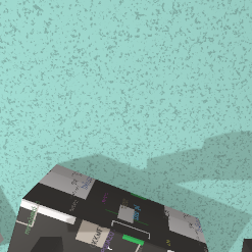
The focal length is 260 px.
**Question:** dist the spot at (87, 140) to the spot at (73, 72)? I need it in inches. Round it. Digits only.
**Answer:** 2

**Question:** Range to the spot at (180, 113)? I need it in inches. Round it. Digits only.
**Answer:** 8

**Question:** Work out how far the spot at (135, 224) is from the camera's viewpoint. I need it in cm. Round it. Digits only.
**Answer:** 17

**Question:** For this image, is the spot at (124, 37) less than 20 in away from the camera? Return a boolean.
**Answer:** true

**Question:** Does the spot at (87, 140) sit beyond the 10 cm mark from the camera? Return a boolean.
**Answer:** true

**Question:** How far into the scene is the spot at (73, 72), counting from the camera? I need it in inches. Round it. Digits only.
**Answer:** 8

